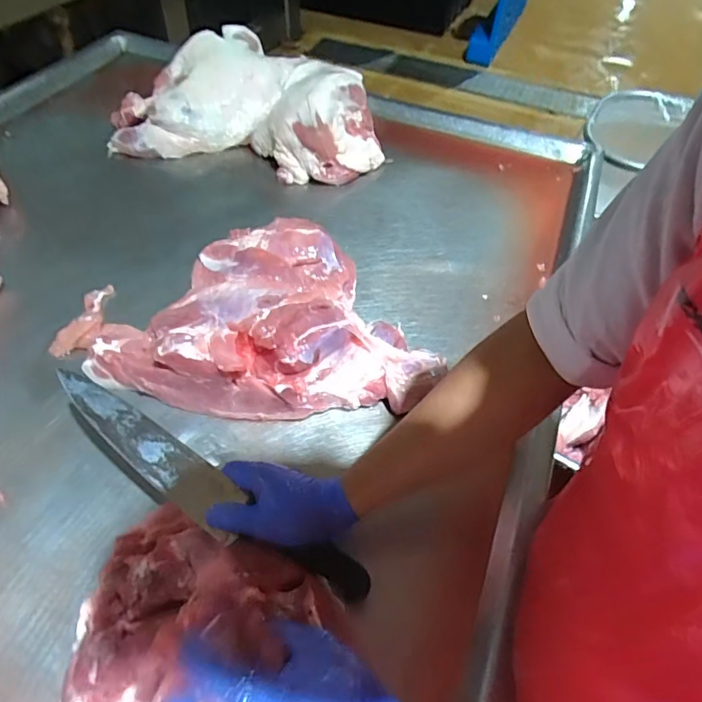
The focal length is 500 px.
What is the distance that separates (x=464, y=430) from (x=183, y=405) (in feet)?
1.118

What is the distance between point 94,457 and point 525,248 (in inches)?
26.90

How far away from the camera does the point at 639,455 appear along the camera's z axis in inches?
9.89

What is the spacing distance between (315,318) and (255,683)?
372 mm

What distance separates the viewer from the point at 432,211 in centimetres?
87.0

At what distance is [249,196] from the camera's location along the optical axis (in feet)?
2.842

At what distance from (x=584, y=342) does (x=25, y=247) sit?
0.769 meters

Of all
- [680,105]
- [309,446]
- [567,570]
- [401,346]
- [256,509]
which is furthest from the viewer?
[680,105]

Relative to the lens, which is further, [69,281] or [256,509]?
[69,281]

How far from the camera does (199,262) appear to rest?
68.4 centimetres

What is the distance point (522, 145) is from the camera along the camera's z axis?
983mm

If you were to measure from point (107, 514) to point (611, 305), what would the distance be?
510 mm

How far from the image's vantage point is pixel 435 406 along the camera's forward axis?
431 millimetres

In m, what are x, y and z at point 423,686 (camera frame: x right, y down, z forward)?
(0.069, 0.317, 0.466)

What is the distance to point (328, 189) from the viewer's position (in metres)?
0.875

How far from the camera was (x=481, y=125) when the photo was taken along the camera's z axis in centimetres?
98.7

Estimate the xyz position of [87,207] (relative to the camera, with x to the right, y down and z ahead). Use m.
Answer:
(-0.418, -0.229, 0.805)

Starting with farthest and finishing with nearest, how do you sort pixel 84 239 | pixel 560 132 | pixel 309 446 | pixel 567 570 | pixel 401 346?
pixel 560 132, pixel 84 239, pixel 401 346, pixel 309 446, pixel 567 570

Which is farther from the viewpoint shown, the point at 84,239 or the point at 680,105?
the point at 680,105

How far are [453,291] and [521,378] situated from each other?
36.3 centimetres

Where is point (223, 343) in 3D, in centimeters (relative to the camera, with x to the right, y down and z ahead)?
(-14.1, -0.9, 55.7)

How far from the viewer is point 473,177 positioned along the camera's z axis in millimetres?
952

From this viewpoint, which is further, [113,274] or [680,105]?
[680,105]
